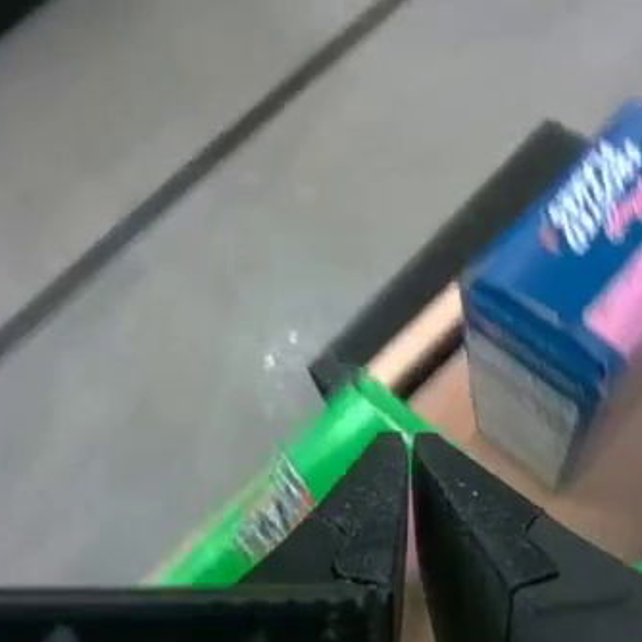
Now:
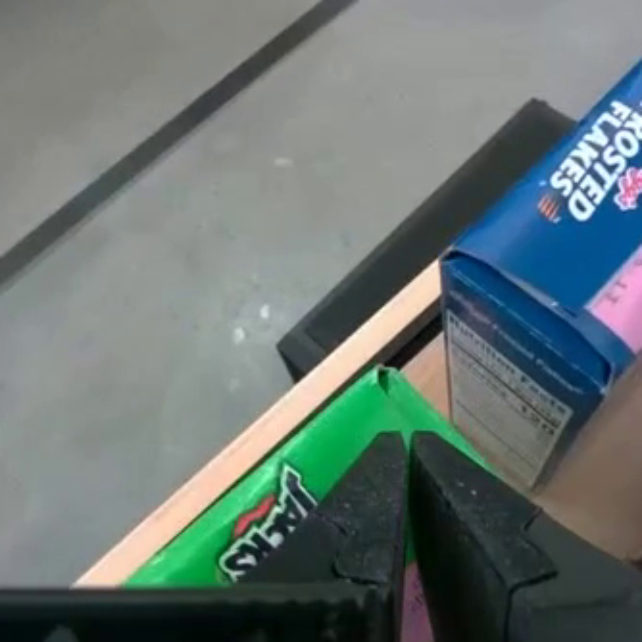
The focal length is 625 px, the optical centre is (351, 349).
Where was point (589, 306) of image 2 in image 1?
[587, 319]
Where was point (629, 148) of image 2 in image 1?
[614, 187]
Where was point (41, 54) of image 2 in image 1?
[72, 100]
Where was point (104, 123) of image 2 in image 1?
[134, 162]
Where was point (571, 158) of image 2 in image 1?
[566, 196]
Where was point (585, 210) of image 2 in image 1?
[579, 239]
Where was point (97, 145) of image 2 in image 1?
[127, 183]
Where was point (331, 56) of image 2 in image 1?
[349, 87]
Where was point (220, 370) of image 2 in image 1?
[252, 395]
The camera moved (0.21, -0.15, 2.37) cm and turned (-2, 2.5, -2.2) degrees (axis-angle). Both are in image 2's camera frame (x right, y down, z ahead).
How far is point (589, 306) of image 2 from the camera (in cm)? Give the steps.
In image 1: (587, 319)
Lens distortion: small
With the camera's turn undone = (587, 319) rotated by (2, -2.5, 2.2) degrees = (558, 306)
Disparity in x = 558 - 589 = -31 px
Pixels from centre = 558 - 351 = 207 px
Depth = (focal length * move right - pixels from centre * move ahead) / disparity = (625 * 0.21 - 207 * 2.37) / (-31) = (131.25 - 490.59) / (-31) = -359.34 / (-31) = 11.6 cm
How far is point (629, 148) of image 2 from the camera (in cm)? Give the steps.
In image 1: (614, 187)
Lens distortion: small
With the camera's turn undone = (614, 187) rotated by (2, -2.5, 2.2) degrees = (591, 176)
Disparity in x = 591 - 629 = -38 px
Pixels from centre = 591 - 351 = 240 px
Depth = (focal length * move right - pixels from centre * move ahead) / disparity = (625 * 0.21 - 240 * 2.37) / (-38) = (131.25 - 568.8) / (-38) = -437.55 / (-38) = 11.5 cm
